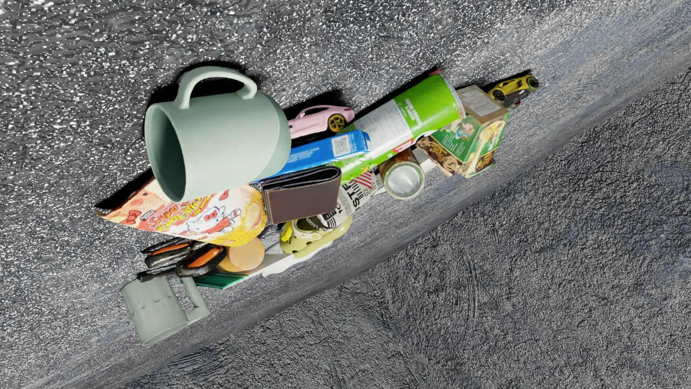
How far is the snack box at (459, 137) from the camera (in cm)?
79.2
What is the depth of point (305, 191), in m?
0.617
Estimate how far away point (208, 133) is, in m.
0.389
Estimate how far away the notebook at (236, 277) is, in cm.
95.0
